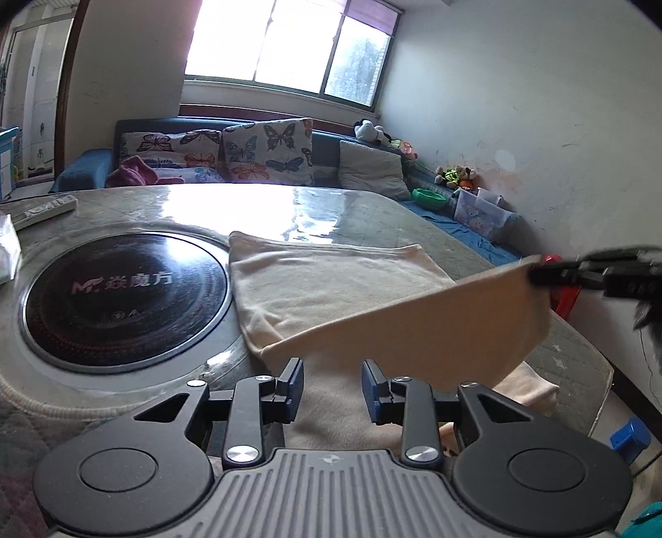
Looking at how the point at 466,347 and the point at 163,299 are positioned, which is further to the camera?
the point at 163,299

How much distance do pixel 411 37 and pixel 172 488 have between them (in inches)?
142.05

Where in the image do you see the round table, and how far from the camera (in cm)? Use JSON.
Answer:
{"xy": [372, 215], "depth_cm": 61.2}

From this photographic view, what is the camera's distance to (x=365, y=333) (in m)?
0.191

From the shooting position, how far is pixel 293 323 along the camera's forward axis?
0.261m

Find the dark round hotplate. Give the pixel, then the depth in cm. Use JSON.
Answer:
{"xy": [124, 290], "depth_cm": 25.2}

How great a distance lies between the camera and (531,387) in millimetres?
242

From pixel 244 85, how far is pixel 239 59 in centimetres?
28.8

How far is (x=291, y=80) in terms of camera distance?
7.903ft

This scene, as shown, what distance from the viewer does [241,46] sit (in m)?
1.977

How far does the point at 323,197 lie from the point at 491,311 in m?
0.506

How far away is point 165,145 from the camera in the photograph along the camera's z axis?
55.48 inches

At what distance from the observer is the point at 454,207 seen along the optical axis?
2153mm

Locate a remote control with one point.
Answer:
(46, 209)

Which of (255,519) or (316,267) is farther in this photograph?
(316,267)

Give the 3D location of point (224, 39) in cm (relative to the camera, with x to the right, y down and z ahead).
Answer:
(-92.5, -215.4, 185.9)

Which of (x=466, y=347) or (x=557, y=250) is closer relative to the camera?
(x=466, y=347)

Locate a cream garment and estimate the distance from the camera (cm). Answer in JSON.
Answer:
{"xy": [331, 282], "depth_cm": 33.7}

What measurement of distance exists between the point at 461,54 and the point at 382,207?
250.8cm

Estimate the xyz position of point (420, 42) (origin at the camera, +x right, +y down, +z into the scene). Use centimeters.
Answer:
(89.4, -250.0, 224.6)

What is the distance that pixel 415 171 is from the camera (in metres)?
2.494

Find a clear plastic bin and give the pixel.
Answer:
(482, 213)

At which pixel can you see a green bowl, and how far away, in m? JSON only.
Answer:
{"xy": [430, 198], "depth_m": 2.132}
